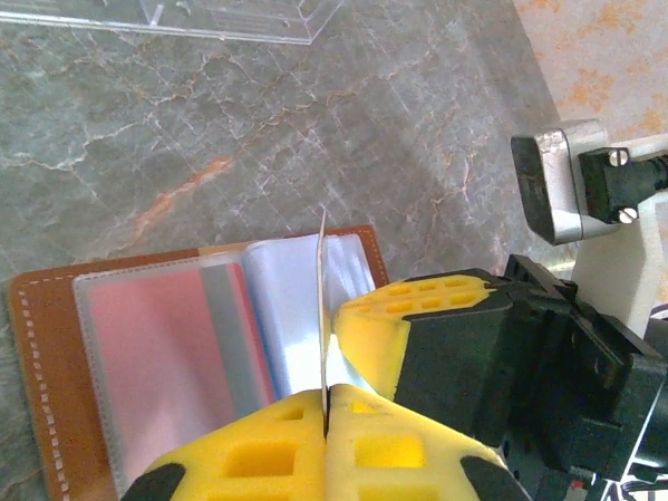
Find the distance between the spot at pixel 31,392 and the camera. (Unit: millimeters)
119 mm
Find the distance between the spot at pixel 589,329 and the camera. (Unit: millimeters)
148 mm
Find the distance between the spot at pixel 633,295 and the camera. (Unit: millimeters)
145 mm
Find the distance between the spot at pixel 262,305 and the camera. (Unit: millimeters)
169 mm
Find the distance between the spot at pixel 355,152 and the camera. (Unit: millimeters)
248 mm
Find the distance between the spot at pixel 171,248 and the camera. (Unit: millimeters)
159 mm
